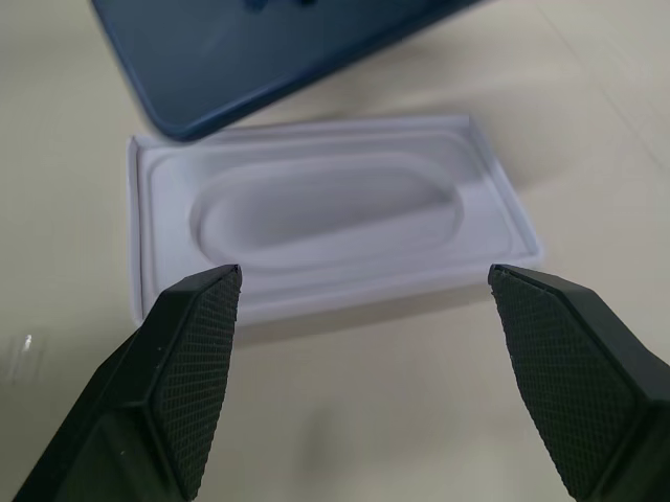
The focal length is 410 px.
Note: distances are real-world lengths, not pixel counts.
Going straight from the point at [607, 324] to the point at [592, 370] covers 0.008 meters.
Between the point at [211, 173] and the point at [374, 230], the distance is 0.081 meters.
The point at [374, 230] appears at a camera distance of 0.191 meters.
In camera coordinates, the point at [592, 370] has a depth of 0.064 meters.
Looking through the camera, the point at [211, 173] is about 0.196 meters away.
